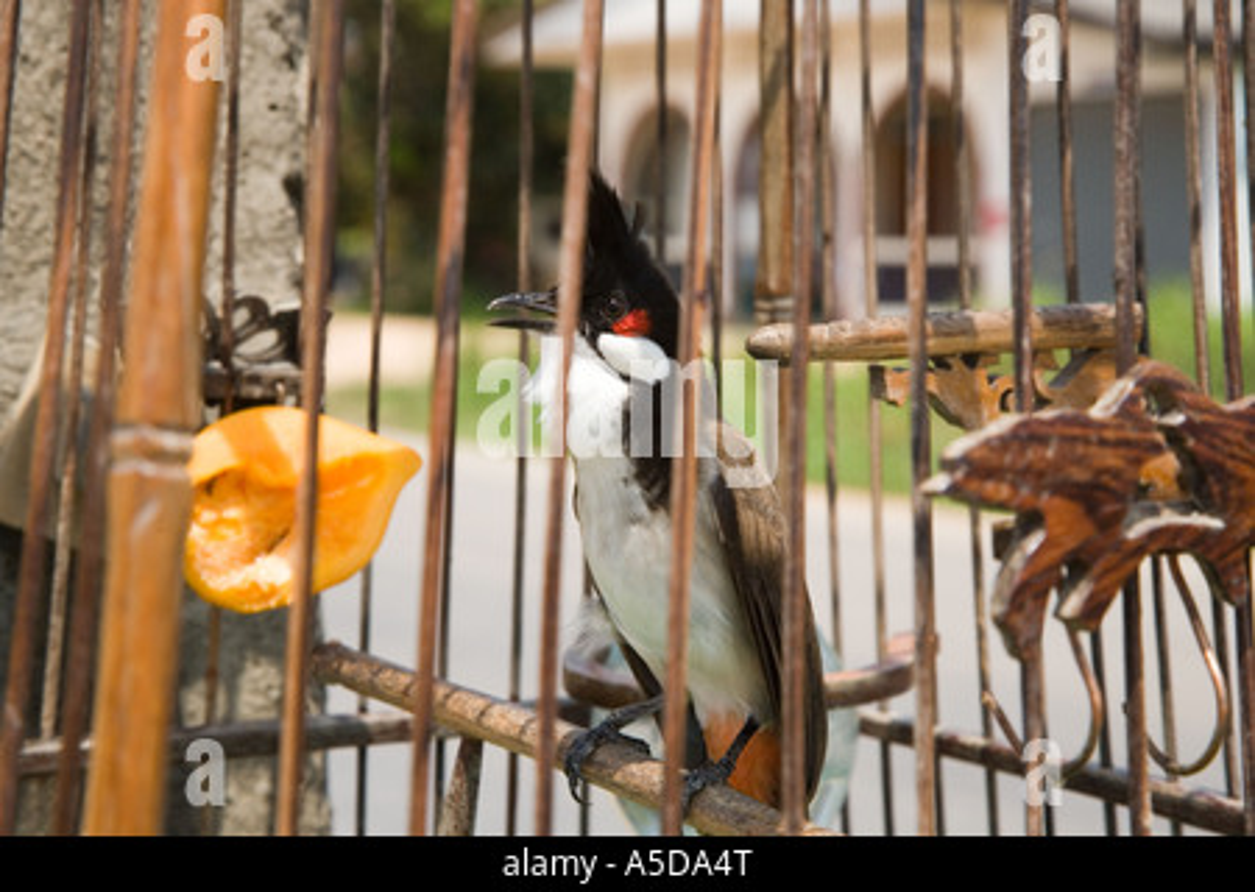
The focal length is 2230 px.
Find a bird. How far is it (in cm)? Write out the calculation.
Location: (640, 522)
Edge pixels: (589, 177), (762, 801)
Span in pixels = sqrt((762 - 589)^2 + (801 - 177)^2) = 648 px
Actual span ≈ 16.6 cm
Distance from the camera = focal length * actual span / span in pixels = 2230 * 16.6 / 648 = 57.1 cm
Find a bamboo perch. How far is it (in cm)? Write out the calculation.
Location: (525, 742)
Edge pixels: (313, 653), (826, 832)
Span in pixels = sqrt((826 - 313)^2 + (832 - 653)^2) = 543 px
Actual span ≈ 12.4 cm
Distance from the camera = focal length * actual span / span in pixels = 2230 * 12.4 / 543 = 50.9 cm
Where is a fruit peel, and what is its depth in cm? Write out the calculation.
Location: (266, 505)
Edge pixels: (185, 556), (402, 444)
Span in pixels = sqrt((402 - 185)^2 + (556 - 444)^2) = 244 px
Actual span ≈ 5.7 cm
Distance from the camera = focal length * actual span / span in pixels = 2230 * 5.7 / 244 = 52.1 cm
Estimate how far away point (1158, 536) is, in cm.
39.9
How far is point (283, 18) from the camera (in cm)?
66.6
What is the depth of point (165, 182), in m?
0.37
